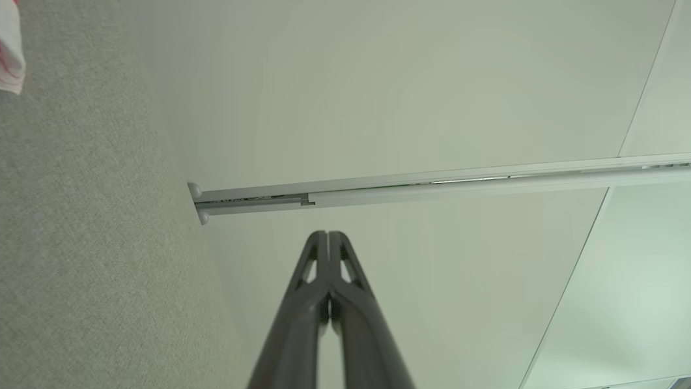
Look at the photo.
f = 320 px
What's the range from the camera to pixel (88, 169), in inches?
about 8 inches

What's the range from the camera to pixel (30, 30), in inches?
about 6 inches

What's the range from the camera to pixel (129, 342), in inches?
about 8 inches

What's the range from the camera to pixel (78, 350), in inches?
about 6 inches

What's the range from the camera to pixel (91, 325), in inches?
about 7 inches

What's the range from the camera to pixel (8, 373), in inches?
about 5 inches

